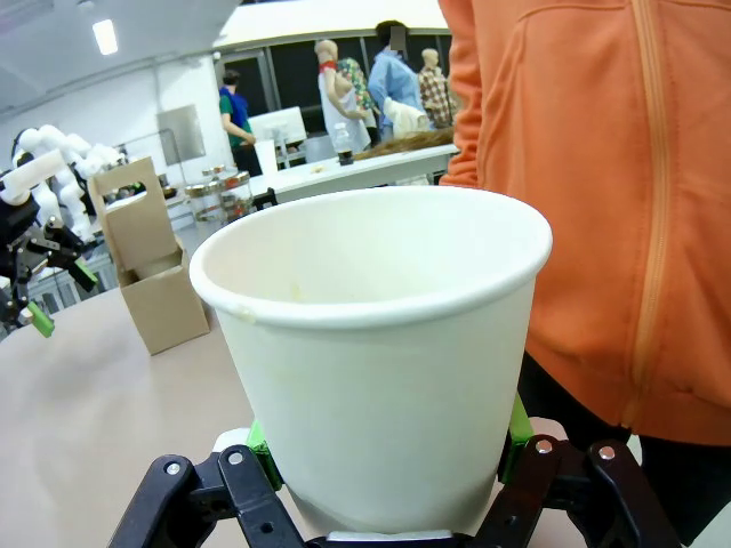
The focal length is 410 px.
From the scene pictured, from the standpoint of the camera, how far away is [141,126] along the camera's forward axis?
17.248 ft

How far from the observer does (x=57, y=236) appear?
401mm

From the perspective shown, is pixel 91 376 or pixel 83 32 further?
pixel 83 32

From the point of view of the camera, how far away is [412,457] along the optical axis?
0.08 metres

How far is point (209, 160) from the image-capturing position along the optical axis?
5891 mm

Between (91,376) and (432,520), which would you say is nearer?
(432,520)

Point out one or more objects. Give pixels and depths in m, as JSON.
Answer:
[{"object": "cup", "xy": [377, 344], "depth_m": 0.068}]

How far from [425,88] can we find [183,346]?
447.1 cm

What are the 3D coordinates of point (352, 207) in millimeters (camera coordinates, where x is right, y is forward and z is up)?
(-5, 137, 26)

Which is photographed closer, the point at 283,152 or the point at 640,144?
the point at 640,144

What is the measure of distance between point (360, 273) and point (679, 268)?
0.18 metres

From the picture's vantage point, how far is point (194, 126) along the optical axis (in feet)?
18.48

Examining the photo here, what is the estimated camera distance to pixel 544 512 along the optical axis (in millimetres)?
194

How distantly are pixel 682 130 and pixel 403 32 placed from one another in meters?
2.99

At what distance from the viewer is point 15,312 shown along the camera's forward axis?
0.31 meters

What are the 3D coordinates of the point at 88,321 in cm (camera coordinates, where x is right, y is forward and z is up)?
(-47.2, 59.6, -6.2)

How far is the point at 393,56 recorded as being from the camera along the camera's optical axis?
250.7cm

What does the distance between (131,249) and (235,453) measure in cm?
48.6
